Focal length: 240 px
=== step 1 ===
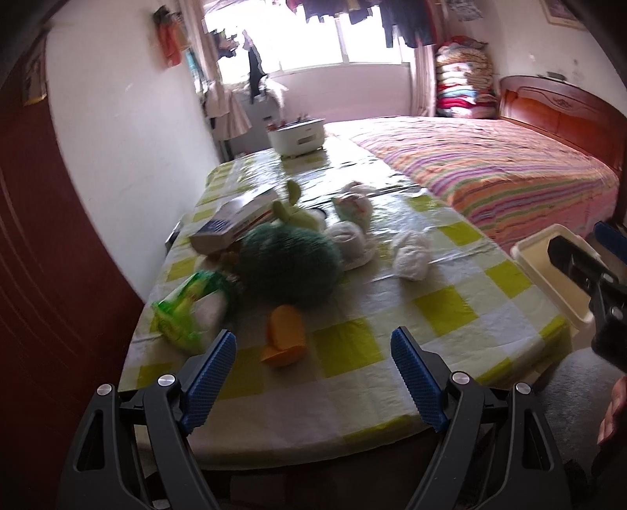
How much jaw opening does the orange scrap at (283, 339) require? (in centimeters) 3.8 centimeters
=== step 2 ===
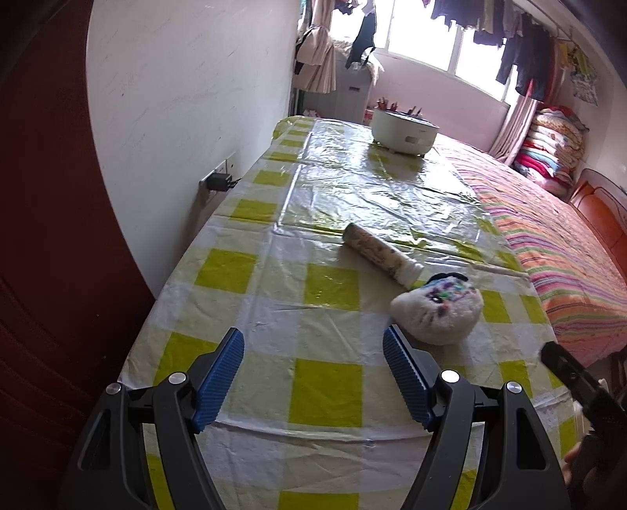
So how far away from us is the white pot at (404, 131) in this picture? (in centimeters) 57.0 centimeters
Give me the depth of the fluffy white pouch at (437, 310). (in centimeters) 18.4 centimeters
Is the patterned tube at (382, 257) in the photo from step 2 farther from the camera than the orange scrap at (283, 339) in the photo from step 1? Yes
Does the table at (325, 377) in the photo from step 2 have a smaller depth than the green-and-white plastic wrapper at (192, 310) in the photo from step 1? Yes
